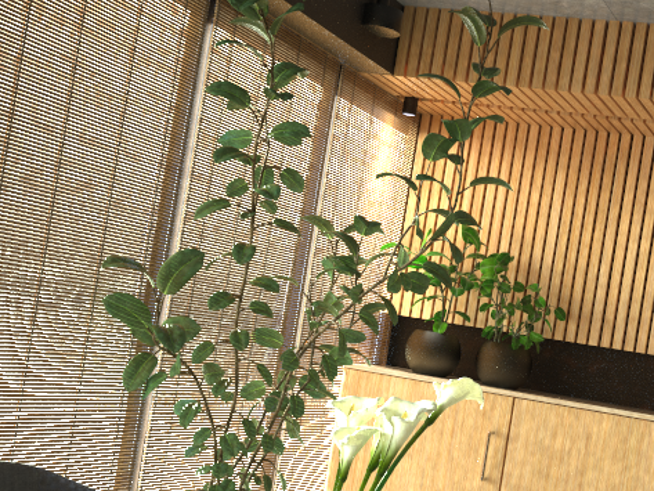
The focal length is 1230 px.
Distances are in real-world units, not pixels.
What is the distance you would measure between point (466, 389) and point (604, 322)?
19.0 feet

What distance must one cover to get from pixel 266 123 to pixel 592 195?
2837 millimetres

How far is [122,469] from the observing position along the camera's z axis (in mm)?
5910

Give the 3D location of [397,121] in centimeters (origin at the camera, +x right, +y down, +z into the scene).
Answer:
(48, -84, 837)

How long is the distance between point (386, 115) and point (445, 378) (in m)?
1.78

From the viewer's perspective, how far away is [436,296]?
8280 millimetres

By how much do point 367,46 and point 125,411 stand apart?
2626 mm

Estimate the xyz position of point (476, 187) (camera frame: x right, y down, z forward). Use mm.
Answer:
(1030, -403, 8459)

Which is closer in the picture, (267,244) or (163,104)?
(163,104)

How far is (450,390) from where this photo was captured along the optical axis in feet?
7.78

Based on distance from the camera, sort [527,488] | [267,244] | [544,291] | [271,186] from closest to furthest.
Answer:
1. [271,186]
2. [267,244]
3. [527,488]
4. [544,291]

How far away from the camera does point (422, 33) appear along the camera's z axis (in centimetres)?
753

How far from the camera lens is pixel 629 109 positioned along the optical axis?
7.27 m

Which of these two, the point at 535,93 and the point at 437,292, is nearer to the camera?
the point at 535,93

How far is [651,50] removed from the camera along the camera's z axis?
6.91m

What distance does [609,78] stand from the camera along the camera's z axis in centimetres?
700

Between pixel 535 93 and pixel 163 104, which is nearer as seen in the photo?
pixel 163 104

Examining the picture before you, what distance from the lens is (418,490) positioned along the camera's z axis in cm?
773

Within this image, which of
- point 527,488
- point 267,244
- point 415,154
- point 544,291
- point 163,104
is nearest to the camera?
point 163,104

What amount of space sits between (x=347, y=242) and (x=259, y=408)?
1185 millimetres

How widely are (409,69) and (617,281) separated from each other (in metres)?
1.96

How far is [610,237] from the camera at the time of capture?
8017 millimetres

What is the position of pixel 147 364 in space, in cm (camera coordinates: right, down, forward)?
(-81, 55, 572)
